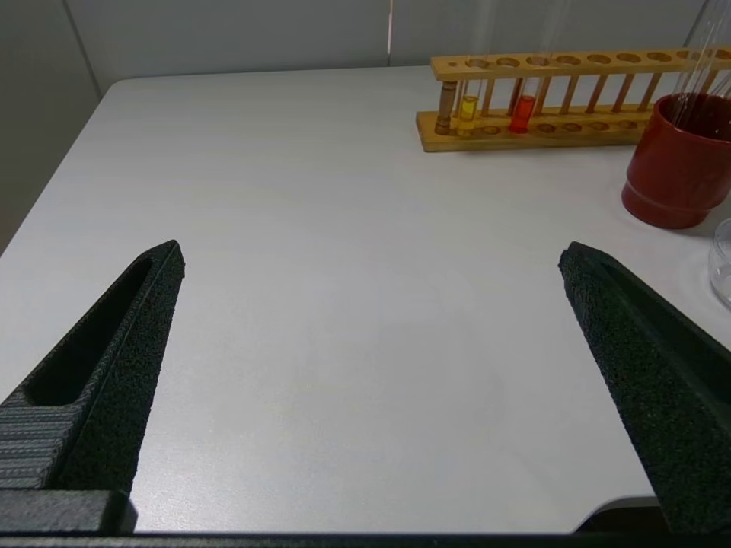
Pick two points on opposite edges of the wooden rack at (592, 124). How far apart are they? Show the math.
Real size ≈ 9.4 cm
Edges: (555, 53), (559, 146)
Apparent size = √((559 − 555)² + (146 − 53)²) = 93 px
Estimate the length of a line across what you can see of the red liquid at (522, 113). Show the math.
Real size ≈ 3.8 cm
Edges: (517, 132), (527, 95)
Apparent size = √((527 − 517)² + (132 − 95)²) = 38 px
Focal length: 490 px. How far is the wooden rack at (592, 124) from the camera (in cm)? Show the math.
Depth = focal length × real size / apparent size = 490 × 9.4 / 93 = 49.5 cm
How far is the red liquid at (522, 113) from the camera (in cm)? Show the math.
Depth = focal length × real size / apparent size = 490 × 3.8 / 38 = 49.0 cm
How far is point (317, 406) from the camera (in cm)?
31.7
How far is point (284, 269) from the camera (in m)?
0.40
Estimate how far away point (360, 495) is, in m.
0.28
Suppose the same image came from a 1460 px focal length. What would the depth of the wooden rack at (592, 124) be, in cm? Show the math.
Depth = focal length × real size / apparent size = 1460 × 9.4 / 93 = 147.6 cm
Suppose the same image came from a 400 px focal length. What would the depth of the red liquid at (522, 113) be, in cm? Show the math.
Depth = focal length × real size / apparent size = 400 × 3.8 / 38 = 40.0 cm
